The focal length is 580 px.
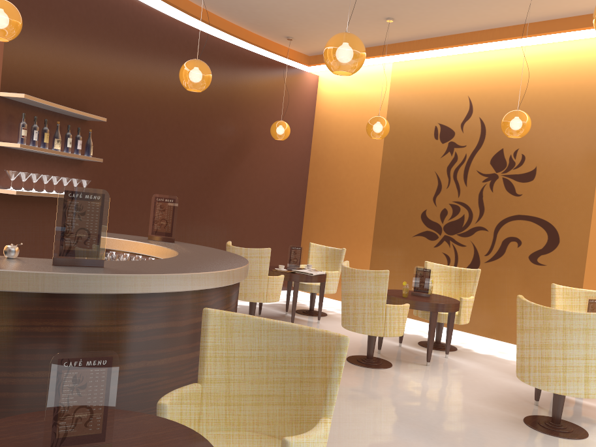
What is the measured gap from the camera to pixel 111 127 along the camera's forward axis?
680cm

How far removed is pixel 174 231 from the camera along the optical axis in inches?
202

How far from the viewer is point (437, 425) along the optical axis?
14.3 ft

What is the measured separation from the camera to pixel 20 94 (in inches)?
203

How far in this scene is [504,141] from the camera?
7537 mm

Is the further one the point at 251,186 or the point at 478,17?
the point at 251,186

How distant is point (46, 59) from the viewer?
18.9ft

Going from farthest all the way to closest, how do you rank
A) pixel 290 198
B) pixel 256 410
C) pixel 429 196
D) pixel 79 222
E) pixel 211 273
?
pixel 290 198 → pixel 429 196 → pixel 211 273 → pixel 79 222 → pixel 256 410

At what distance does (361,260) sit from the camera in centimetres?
906

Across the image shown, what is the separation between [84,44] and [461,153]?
16.2 ft

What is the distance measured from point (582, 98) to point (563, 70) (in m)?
0.44

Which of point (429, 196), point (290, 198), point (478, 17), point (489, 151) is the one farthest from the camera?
point (290, 198)

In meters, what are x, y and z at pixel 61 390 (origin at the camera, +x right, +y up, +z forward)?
(-0.72, -0.51, 1.76)

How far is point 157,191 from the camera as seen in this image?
24.9 ft

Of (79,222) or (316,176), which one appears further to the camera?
(316,176)

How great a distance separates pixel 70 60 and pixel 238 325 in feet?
14.9

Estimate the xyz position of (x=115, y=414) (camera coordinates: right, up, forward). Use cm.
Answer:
(-69, -72, 217)

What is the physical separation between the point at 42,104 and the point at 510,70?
5.62 meters

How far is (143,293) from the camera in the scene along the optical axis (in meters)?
3.05

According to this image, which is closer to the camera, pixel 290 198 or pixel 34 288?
pixel 34 288

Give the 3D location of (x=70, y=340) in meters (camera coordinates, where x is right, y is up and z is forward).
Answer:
(-1.12, -0.58, 2.84)

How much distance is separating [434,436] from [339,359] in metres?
2.15

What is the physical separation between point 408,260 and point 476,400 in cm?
352
